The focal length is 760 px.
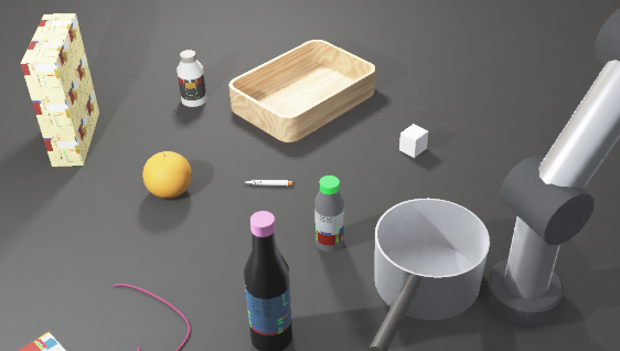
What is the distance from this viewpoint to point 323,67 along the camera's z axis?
167.3 centimetres

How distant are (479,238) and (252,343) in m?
0.378

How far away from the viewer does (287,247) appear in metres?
1.245

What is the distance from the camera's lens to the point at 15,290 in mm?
1185

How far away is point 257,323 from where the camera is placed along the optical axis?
104.5 cm

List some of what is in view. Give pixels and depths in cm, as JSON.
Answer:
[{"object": "bottle", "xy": [267, 288], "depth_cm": 99.5}, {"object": "box", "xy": [61, 88], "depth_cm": 131.8}, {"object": "block", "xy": [414, 140], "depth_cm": 140.0}, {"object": "pot", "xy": [430, 252], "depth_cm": 122.4}]

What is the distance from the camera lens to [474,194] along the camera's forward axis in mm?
1339

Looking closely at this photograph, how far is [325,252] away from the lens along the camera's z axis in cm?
123.5

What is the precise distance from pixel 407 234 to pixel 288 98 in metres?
0.481

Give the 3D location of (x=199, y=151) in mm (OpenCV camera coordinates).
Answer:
(-209, -44, 1450)

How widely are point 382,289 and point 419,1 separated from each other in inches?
39.55

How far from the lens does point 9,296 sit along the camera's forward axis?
46.32 inches

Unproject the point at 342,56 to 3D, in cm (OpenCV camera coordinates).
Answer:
(7.0, -25.3, 162.8)

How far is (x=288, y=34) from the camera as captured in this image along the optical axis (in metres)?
1.796
